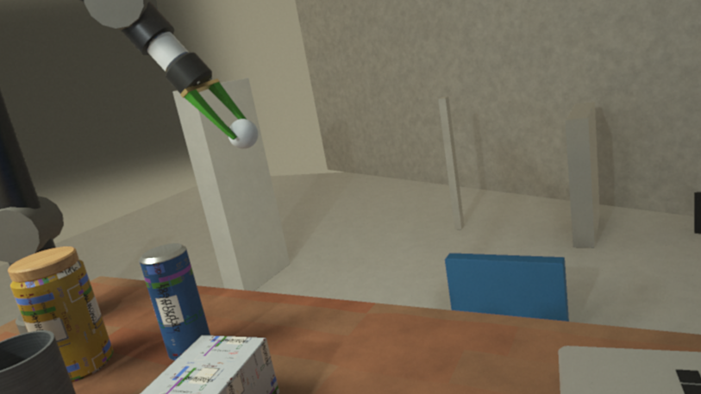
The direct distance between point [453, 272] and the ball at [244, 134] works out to 61.4 inches.
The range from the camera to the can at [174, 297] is 22.2 inches.
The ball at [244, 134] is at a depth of 27.5 inches.
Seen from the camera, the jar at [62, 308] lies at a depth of 22.2 inches.
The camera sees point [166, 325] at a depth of 22.6 inches.
